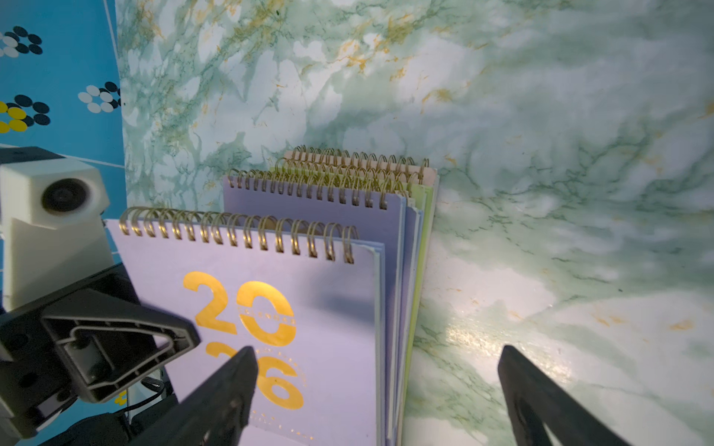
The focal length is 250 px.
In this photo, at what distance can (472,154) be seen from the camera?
164 millimetres

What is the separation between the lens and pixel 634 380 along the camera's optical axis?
0.432 ft

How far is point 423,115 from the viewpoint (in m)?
0.179

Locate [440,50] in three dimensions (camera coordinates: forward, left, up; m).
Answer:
(0.171, -0.047, 0.107)

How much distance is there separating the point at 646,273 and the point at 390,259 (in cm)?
13.1

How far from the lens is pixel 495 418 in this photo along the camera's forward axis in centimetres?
16.7

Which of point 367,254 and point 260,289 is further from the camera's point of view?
point 260,289

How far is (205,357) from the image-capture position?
155mm

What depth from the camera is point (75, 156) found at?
45.4 centimetres

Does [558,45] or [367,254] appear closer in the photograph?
[367,254]

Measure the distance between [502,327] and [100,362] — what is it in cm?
25.3

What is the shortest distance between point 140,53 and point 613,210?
2.041ft

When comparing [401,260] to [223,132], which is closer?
[401,260]

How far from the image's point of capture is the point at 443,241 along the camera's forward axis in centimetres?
17.7

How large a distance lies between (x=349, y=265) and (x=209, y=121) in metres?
0.316

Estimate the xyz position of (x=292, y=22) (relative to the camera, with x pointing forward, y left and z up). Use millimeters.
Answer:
(235, 74, 173)

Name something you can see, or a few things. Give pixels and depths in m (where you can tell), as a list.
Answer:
- peach calendar (431, 174): 0.168 m
- yellow-green calendar (425, 204)

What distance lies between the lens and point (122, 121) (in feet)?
1.641
